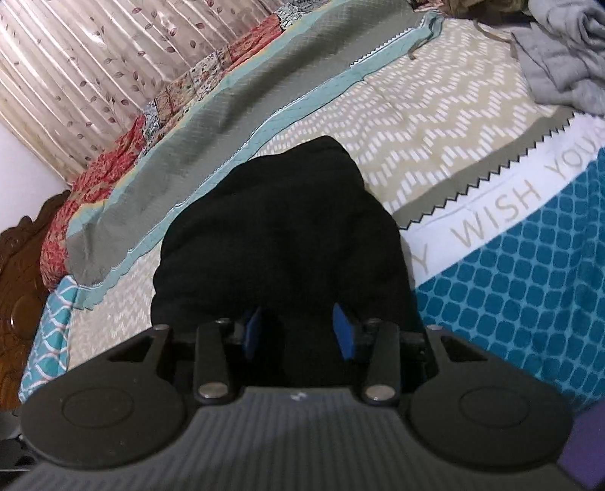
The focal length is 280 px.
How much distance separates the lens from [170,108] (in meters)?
0.95

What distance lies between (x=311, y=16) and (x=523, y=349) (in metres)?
0.74

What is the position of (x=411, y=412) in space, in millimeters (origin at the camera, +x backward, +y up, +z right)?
(-48, -35, 24)

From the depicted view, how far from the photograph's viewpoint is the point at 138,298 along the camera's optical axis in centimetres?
46.7

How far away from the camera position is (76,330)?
2.267ft

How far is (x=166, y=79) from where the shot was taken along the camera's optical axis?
1.11 meters

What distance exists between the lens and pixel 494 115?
0.18 metres

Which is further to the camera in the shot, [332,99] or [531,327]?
[332,99]

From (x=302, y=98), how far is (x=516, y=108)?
37.5cm

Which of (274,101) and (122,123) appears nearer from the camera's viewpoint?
(274,101)

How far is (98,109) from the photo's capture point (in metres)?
1.11

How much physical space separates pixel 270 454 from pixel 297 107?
49.6 centimetres

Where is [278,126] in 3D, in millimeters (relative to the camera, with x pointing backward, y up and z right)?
(-454, 199, -27)

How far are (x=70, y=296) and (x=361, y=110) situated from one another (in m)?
1.05

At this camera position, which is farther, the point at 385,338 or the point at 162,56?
the point at 162,56

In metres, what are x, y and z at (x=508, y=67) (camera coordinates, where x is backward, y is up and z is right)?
(-0.192, 0.188, 0.228)

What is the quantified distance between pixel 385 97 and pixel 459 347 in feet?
1.04

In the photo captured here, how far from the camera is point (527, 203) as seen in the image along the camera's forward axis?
13.5cm

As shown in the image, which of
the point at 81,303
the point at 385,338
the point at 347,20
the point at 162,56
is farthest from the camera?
the point at 162,56

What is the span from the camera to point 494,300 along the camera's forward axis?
127mm

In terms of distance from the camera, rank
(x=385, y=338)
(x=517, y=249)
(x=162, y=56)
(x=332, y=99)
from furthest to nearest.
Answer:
(x=162, y=56) > (x=332, y=99) > (x=517, y=249) > (x=385, y=338)

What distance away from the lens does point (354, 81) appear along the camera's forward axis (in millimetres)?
390

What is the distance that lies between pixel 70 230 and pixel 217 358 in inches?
45.65
